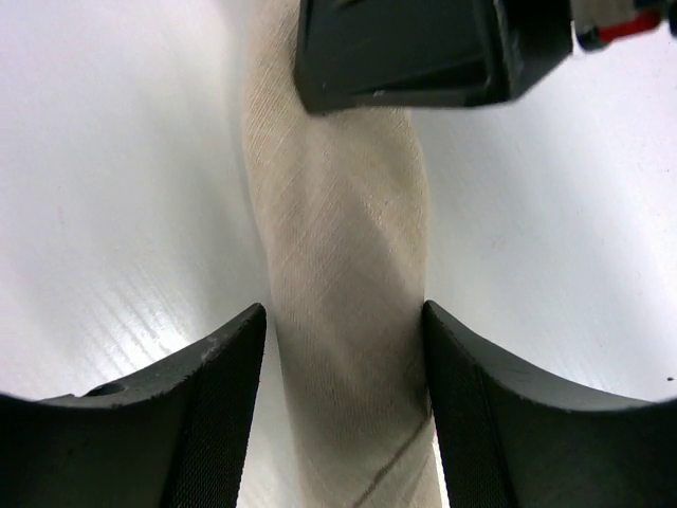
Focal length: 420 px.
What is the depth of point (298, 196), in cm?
13.0
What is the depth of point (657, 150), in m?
0.180
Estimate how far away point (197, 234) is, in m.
0.142
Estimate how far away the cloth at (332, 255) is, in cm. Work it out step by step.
True size ≈ 5.3 cm
Endpoints: (267, 264), (425, 244)
Size in pixels = sqrt((425 - 267)^2 + (264 - 244)^2) = 159 px
Distance from the camera = focal length * true size / size in pixels = 420 * 5.3 / 159 = 14.0 cm
